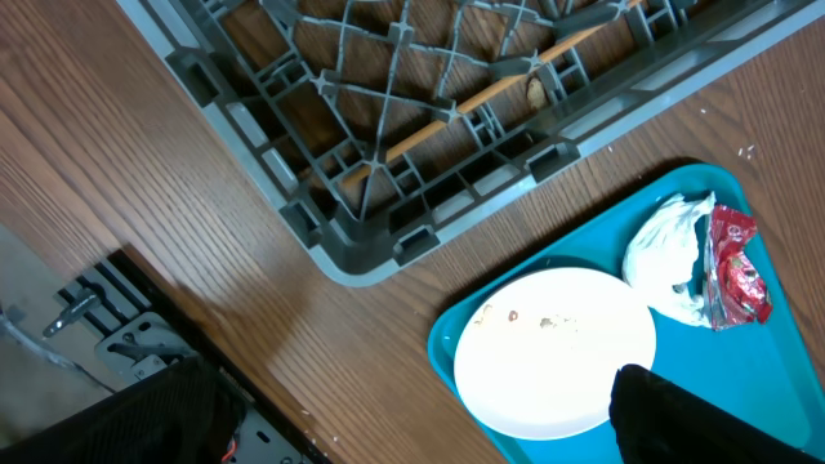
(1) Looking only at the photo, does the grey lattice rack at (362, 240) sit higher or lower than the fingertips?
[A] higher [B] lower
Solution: A
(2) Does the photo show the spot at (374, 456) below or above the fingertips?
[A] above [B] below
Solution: B
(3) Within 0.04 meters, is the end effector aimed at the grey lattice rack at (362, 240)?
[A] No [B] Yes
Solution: A
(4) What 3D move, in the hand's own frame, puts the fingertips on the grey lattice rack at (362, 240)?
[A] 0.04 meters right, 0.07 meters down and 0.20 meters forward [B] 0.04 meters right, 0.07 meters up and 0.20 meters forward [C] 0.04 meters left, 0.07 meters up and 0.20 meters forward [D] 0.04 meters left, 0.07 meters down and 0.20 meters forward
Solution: D
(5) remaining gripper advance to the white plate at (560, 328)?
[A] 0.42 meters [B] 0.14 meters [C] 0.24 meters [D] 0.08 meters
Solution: C
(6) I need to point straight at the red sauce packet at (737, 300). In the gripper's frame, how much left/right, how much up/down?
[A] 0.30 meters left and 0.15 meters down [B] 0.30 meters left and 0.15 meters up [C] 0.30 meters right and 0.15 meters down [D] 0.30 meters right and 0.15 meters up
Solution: C
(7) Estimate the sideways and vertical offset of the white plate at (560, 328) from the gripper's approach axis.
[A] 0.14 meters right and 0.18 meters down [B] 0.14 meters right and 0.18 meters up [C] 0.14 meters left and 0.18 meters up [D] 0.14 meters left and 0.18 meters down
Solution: A
